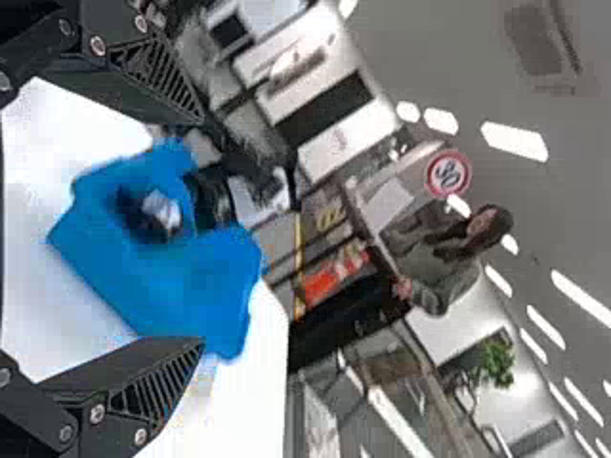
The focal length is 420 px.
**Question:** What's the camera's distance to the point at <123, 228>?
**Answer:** 52 centimeters

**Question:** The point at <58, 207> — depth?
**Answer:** 46 centimeters

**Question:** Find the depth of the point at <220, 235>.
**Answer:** 69 centimeters

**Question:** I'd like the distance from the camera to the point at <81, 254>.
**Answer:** 41 centimeters

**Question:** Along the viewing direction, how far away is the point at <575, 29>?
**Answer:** 245 centimeters

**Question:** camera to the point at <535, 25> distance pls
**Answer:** 278 centimeters

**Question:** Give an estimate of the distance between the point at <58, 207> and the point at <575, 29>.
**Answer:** 308 centimeters

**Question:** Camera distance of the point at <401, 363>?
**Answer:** 254 centimeters

